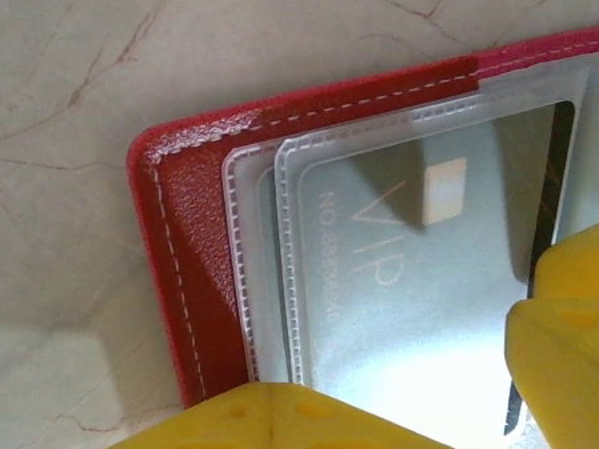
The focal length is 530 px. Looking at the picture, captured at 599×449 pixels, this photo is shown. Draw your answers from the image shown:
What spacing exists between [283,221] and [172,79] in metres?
0.028

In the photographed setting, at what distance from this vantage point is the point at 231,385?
0.306 feet

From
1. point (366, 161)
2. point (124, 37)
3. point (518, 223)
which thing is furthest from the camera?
point (518, 223)

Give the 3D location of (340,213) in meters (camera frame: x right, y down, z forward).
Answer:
(0.007, -0.002, 0.090)

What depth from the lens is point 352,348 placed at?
10.3 centimetres

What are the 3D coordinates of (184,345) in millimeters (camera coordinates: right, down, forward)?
(-19, 20, 87)

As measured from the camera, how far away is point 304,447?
69mm

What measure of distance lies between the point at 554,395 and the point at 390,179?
0.139ft

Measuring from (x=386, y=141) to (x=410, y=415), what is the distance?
66 mm

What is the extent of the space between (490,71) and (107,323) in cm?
7.8

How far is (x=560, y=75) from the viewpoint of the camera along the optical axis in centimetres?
10.0

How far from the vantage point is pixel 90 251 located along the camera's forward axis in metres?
0.077

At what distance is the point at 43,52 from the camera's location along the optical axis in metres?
0.063

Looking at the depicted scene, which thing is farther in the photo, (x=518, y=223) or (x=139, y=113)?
(x=518, y=223)

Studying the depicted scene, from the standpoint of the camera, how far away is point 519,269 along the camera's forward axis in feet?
0.377

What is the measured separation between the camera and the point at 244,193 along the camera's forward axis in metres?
0.080

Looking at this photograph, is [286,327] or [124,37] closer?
[124,37]

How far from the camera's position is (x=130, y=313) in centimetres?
8.4

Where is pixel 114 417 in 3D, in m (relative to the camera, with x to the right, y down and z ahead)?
(-0.033, 0.034, 0.092)

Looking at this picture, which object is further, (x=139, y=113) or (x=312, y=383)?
(x=312, y=383)

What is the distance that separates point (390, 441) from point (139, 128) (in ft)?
0.180

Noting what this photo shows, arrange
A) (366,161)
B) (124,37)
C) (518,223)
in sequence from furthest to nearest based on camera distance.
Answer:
(518,223), (366,161), (124,37)

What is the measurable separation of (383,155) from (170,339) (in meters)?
0.047
